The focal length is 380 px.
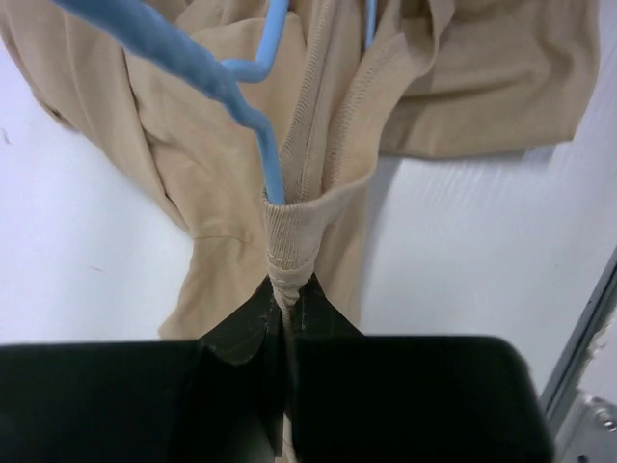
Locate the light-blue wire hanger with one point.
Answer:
(253,118)

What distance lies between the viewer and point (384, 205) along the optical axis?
10.34 inches

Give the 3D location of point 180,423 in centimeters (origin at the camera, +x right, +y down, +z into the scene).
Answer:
(-1.3, 1.9, 3.8)

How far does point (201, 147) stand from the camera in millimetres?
263

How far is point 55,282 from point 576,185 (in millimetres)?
405

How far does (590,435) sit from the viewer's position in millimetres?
235

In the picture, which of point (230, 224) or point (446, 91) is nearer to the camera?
point (446, 91)

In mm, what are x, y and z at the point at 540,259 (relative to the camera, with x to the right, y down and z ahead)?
(149, 18, 244)

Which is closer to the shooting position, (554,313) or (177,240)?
(554,313)

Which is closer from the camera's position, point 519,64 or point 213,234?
point 519,64

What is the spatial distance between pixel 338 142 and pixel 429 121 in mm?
96

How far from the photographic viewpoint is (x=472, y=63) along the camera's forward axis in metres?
0.229

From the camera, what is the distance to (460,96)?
23.7cm

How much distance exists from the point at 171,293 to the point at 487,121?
10.22 inches

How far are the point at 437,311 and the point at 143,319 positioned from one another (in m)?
0.230

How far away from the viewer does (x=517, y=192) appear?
0.803ft

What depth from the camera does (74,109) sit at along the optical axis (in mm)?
273

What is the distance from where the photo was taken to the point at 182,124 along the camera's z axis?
0.849ft
